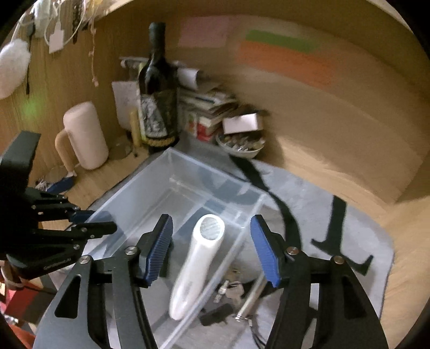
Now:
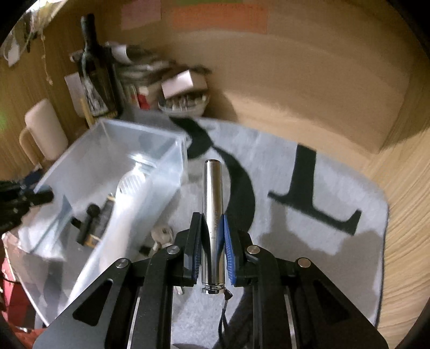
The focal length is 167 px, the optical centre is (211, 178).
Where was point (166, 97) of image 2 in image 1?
[225, 133]
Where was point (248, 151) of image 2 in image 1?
[298, 200]
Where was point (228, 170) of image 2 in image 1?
[282, 218]
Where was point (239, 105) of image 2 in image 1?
[288, 151]
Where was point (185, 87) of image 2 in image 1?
[248, 129]
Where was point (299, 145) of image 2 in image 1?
[334, 196]
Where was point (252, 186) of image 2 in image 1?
[300, 233]
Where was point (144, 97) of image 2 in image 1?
[204, 129]
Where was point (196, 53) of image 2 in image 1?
[258, 92]
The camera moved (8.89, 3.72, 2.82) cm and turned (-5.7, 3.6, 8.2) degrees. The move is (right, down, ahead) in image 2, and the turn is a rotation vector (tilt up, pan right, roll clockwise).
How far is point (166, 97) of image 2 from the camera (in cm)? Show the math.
Same point in image 1: (225, 133)
Lens distortion: too large to triangulate
Estimated depth: about 31.2 cm
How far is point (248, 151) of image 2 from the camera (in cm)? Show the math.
Same point in image 1: (298, 200)
Lens distortion: too large to triangulate
Estimated depth: about 28.0 cm
